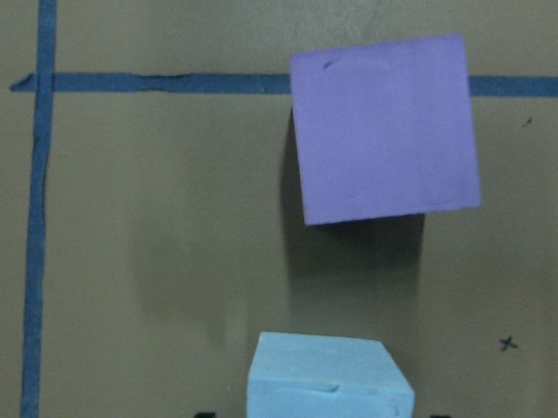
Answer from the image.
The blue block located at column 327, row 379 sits 13 cm from the camera.
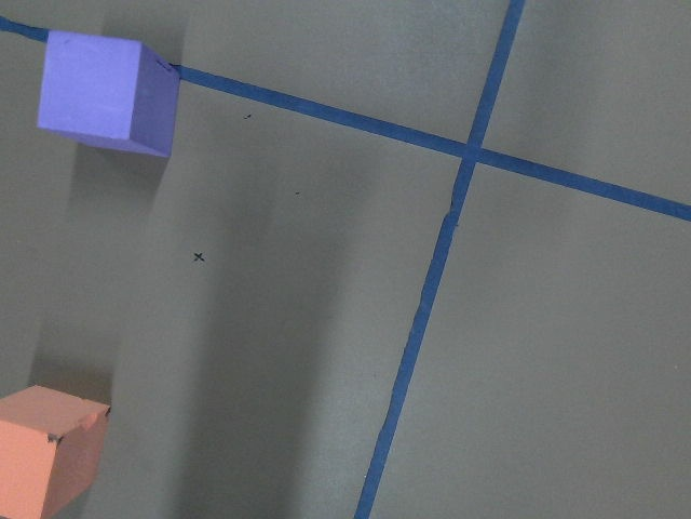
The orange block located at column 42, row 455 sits 31 cm from the camera.
